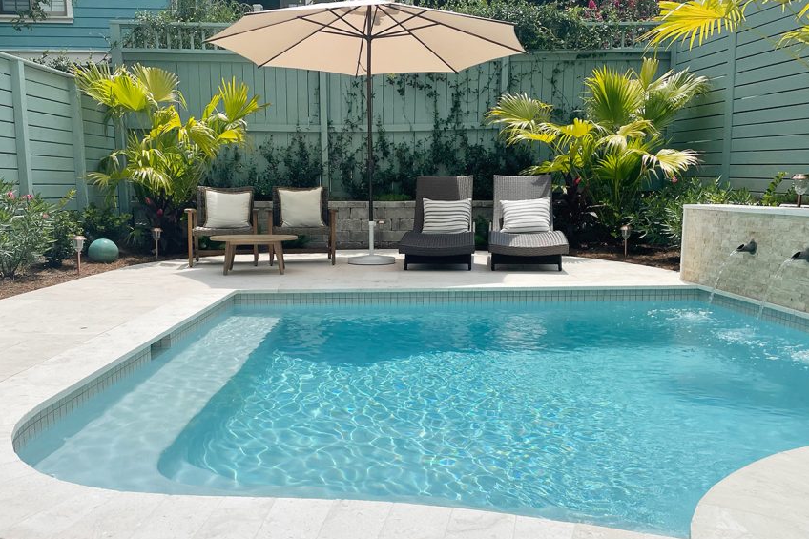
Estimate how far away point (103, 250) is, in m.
8.438
